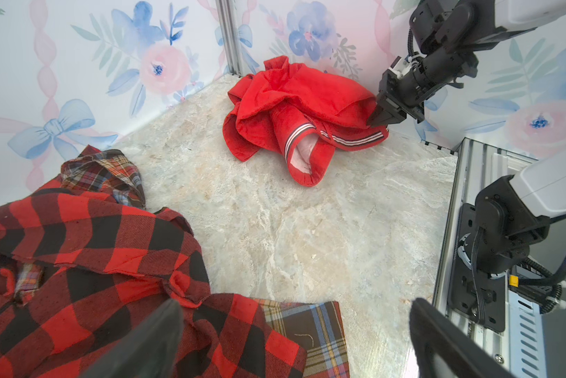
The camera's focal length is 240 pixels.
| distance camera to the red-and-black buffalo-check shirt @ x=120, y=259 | 27.8 centimeters |
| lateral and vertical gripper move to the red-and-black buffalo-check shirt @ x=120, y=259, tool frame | 20.5 centimeters left; 11.9 centimeters down |
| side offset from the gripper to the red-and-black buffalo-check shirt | 20.5 centimeters left |
